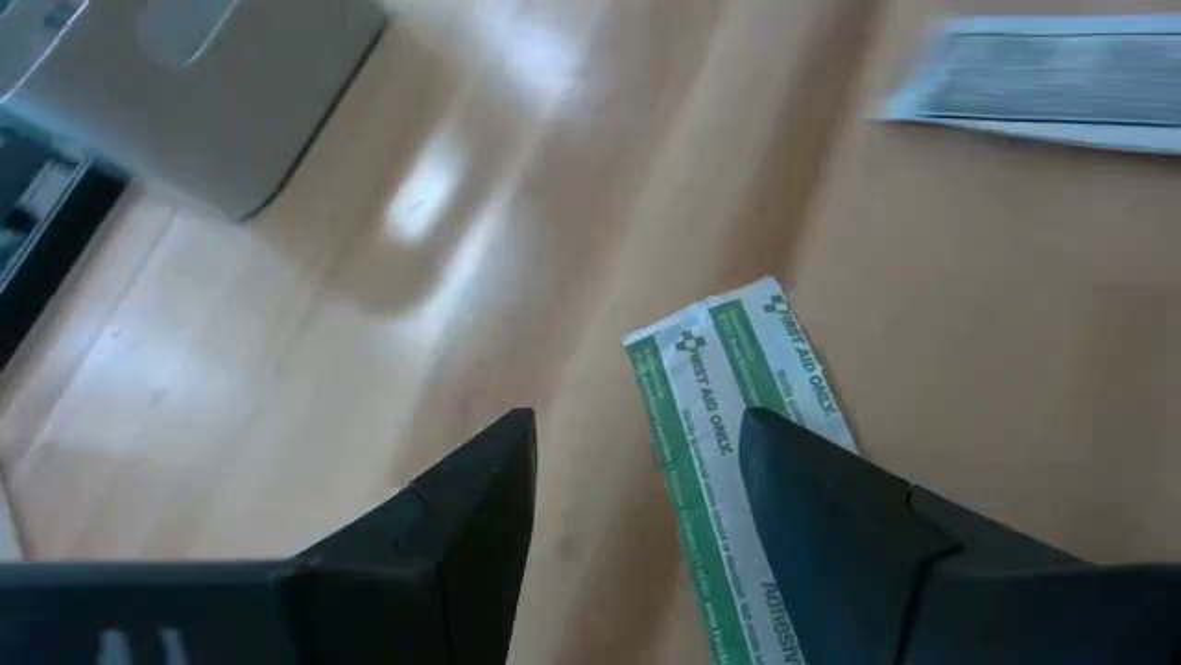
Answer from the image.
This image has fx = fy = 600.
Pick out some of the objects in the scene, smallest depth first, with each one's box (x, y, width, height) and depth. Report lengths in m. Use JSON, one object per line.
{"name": "green white bandage packet", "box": [624, 277, 232, 388], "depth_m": 0.107}
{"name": "gray plastic bin", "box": [0, 0, 386, 218], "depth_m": 0.218}
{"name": "black plastic object", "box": [0, 113, 125, 256], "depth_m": 0.331}

